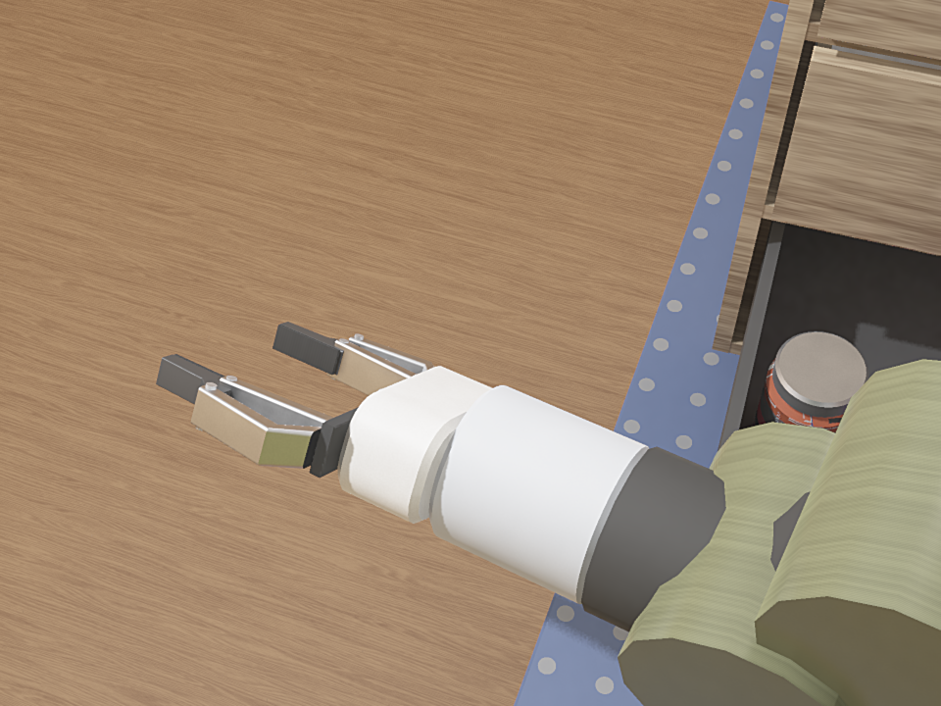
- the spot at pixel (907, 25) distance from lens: 2.3 feet.
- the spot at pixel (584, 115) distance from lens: 7.7 feet.
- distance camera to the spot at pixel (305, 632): 5.9 feet.
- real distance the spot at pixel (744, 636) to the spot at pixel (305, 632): 4.5 feet.
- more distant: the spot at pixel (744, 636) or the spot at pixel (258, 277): The spot at pixel (258, 277).
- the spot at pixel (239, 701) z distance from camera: 5.7 feet.
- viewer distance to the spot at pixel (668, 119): 7.6 feet.
